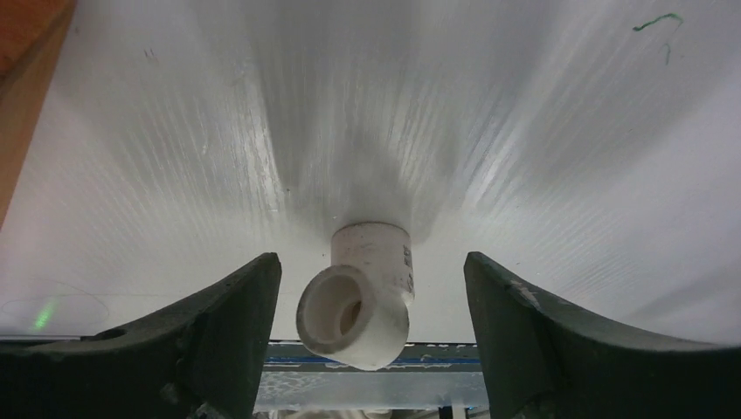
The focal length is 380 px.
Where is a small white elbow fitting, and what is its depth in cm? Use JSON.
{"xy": [356, 300], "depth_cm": 13.9}
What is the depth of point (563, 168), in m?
0.133
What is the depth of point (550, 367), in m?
0.078
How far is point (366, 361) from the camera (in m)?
0.136
